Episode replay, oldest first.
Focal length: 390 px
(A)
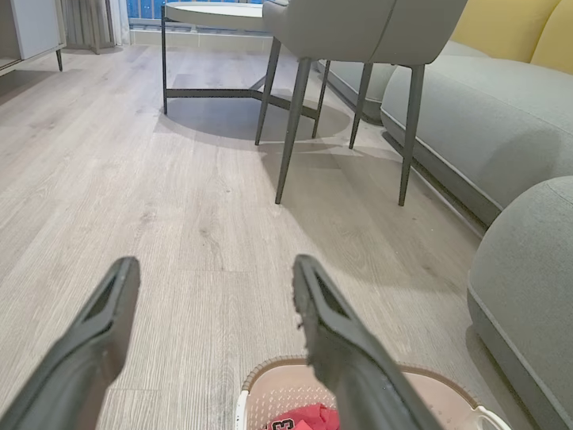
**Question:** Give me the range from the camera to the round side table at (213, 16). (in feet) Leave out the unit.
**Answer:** 4.6

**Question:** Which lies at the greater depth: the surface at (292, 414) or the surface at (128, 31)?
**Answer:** surface at (128, 31)

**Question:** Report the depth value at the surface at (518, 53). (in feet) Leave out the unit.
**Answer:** 6.1

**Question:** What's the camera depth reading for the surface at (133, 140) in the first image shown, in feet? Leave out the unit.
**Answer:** 4.7

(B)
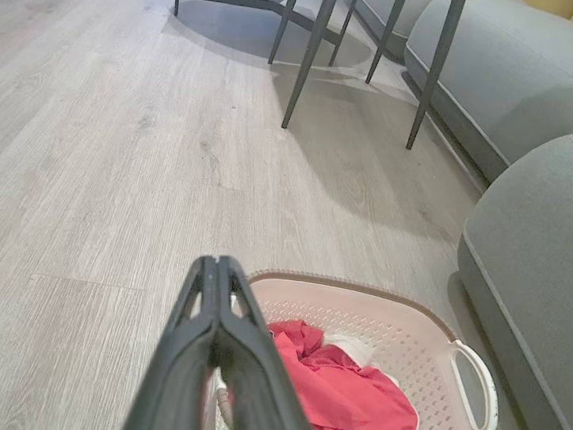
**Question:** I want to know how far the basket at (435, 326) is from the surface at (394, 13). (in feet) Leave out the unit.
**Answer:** 4.0

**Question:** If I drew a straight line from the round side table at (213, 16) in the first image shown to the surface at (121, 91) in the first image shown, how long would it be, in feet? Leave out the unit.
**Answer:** 2.7

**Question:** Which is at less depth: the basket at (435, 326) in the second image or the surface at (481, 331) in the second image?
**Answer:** basket at (435, 326) in the second image

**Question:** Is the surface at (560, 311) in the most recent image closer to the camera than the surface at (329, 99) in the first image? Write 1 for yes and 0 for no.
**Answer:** 1

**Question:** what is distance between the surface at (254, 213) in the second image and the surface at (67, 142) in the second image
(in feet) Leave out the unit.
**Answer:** 1.5

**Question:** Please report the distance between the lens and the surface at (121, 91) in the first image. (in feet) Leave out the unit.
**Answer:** 6.3

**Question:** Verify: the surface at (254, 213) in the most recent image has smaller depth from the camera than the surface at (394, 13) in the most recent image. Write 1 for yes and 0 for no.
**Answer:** 1

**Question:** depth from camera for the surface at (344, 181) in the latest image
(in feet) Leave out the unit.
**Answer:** 3.2

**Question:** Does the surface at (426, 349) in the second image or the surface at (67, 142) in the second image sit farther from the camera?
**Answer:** surface at (67, 142) in the second image

